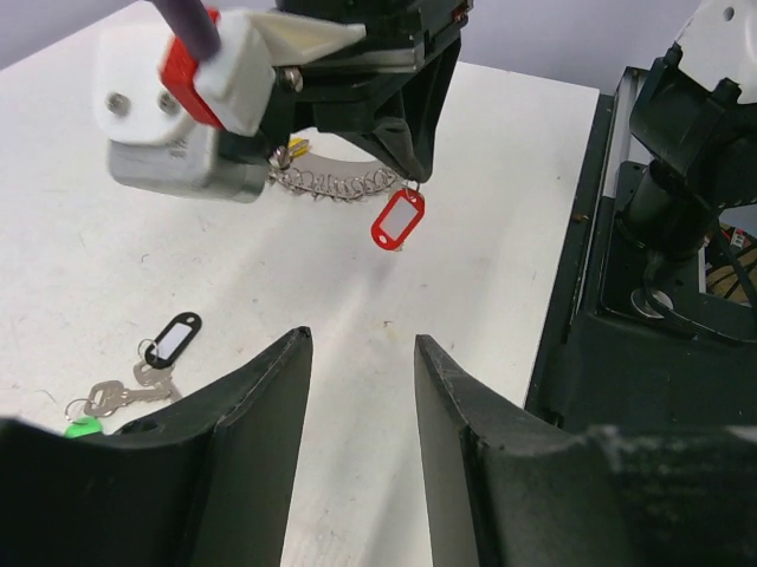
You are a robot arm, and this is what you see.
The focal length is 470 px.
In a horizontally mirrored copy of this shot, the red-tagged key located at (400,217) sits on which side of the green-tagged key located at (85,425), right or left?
Left.

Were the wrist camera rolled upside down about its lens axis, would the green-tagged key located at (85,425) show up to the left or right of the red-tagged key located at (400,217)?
Right.

